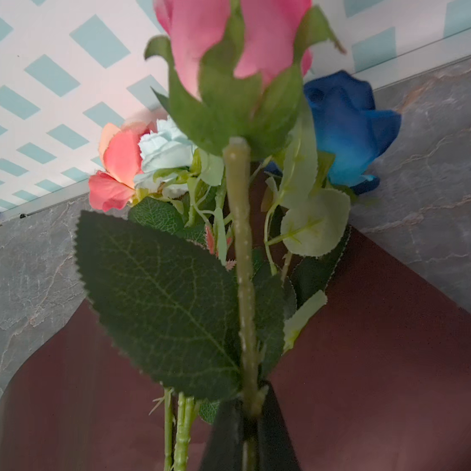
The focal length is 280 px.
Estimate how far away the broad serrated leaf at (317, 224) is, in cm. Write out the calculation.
Physical size ≈ 3.8 cm
Endpoints: (285, 245), (350, 204)
Size in the image = √((350 - 285)² + (245 - 204)²) = 77 px
Depth = focal length · physical size / size in the image = 280 · 3.8 / 77 = 13.8 cm
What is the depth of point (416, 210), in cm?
16.3
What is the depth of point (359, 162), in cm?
14.1
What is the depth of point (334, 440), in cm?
15.0
